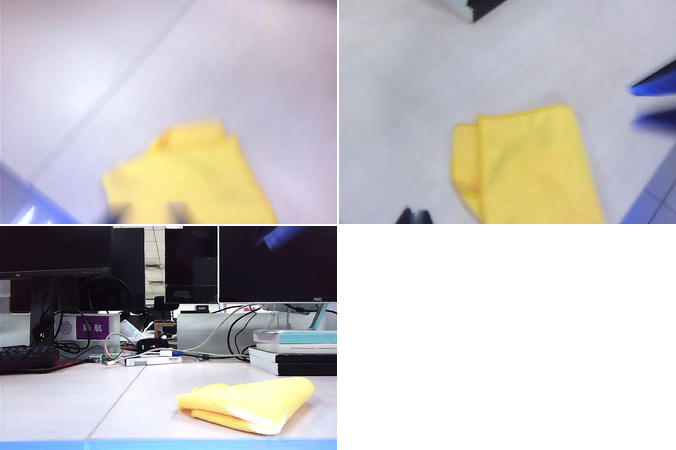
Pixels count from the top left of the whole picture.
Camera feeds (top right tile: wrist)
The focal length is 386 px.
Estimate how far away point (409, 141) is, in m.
0.482
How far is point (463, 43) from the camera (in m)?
0.587
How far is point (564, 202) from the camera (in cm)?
42.0
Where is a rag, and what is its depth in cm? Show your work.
Pixel: (532, 183)
Endpoints: (468, 207), (591, 172)
Span in pixels = √((591 − 468)² + (207 − 172)²) = 128 px
Physical span ≈ 14.4 cm
Depth = focal length × physical span / span in pixels = 386 × 14.4 / 128 = 43.4 cm
